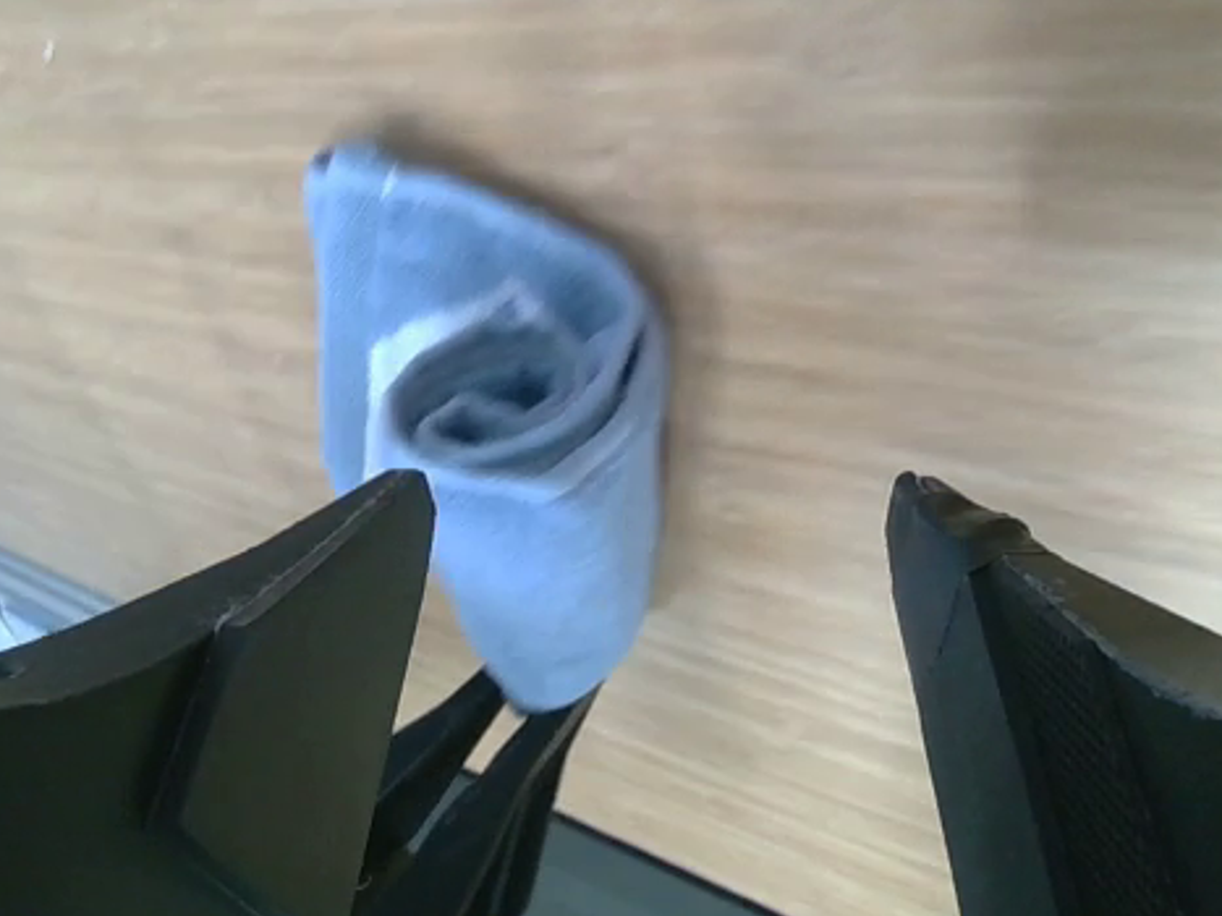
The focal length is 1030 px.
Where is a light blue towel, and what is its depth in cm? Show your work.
Location: (493, 344)
Edge pixels: (480, 188), (514, 703)
Span in the image = sqrt((514 - 480)^2 + (703 - 188)^2) = 516 px
Real span: about 13.6 cm
Depth = focal length * real span / span in the image = 1030 * 13.6 / 516 = 27.1 cm
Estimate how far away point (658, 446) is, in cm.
25.0
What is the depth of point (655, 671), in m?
0.323
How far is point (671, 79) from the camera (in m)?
0.204
